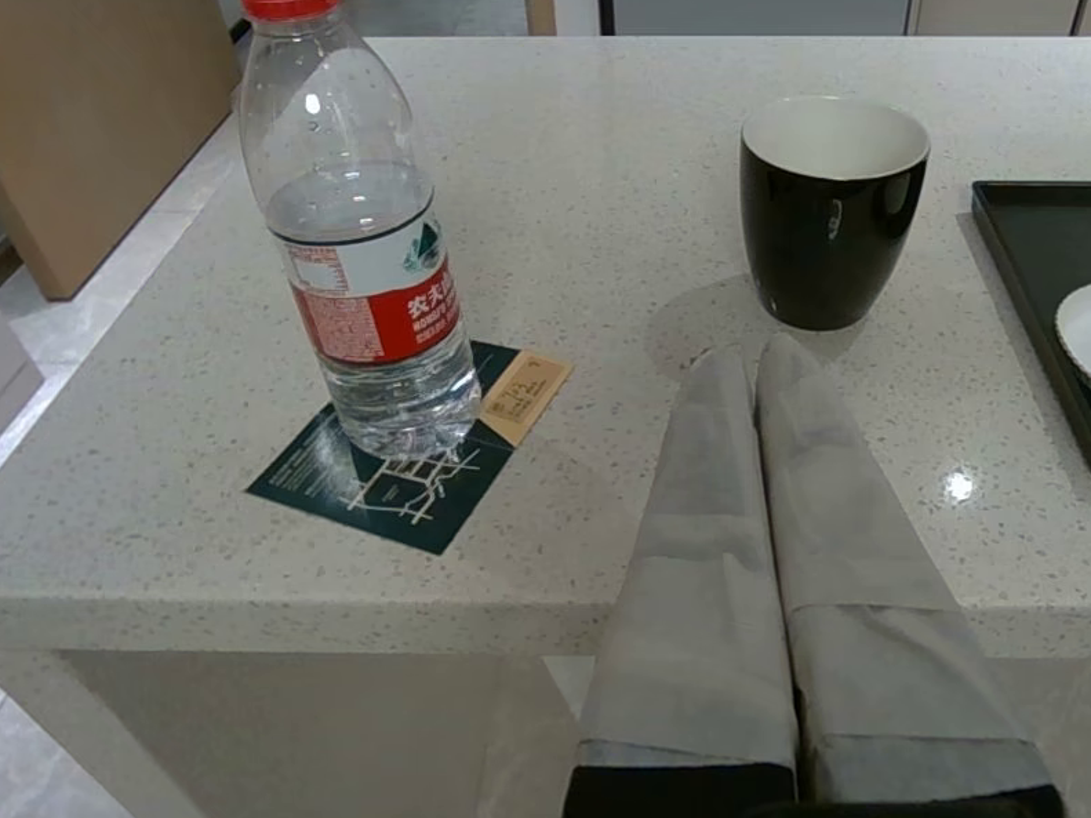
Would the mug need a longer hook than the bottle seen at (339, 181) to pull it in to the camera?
yes
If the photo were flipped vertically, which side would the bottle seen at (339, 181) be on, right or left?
left
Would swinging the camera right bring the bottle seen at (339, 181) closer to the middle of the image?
no
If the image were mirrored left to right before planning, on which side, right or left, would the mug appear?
left
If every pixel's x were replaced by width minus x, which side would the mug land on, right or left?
left
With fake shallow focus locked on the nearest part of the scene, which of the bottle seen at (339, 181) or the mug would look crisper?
the bottle
